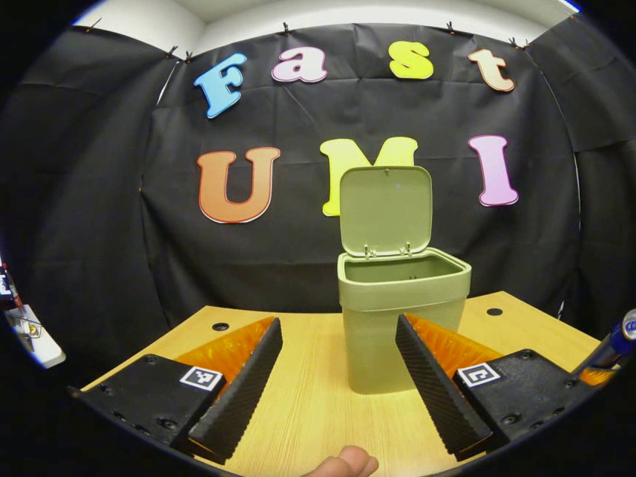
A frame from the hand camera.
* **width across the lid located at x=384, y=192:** 18 centimeters
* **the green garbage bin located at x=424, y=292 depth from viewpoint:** 27 centimeters
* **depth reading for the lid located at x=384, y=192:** 43 centimeters
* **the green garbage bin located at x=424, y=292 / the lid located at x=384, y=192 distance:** 23 centimeters
